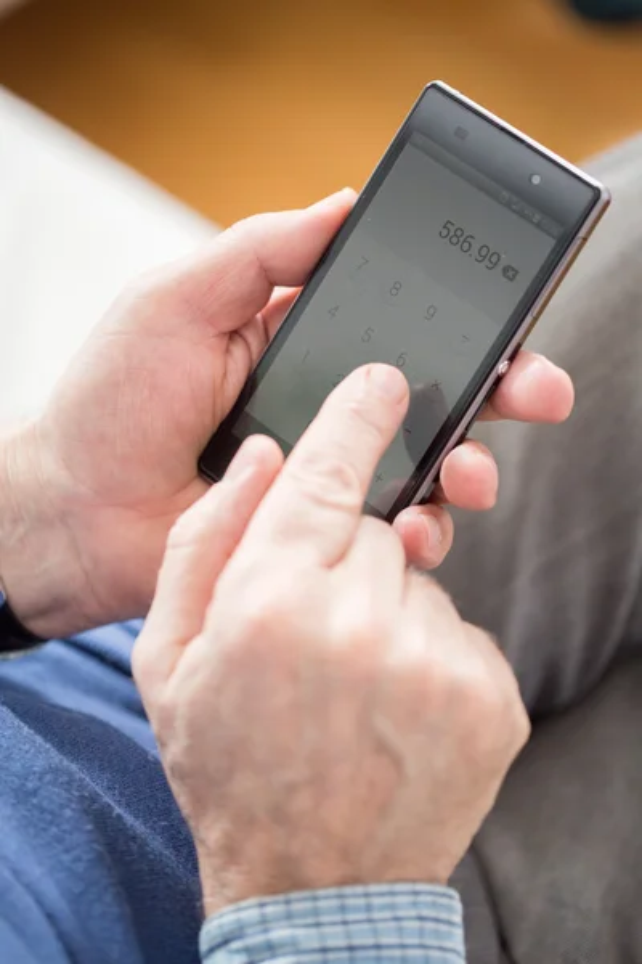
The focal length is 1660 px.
From where the camera sits, does the point at (254, 314) lie nearer than the point at (190, 701)? Return a boolean. false
Give me the range from the camera to the smartphone at (424, 288). 47.2cm
How far is the smartphone at (424, 288) away from the point at (254, 314)? 6.0cm
Report the point-to-point distance between the point at (190, 701) and the point at (459, 190). 17.6cm
What's the range from the camera to the point at (459, 190)? 46.9cm
Can you tell how far the point at (480, 405) is from the camera? 46.8cm
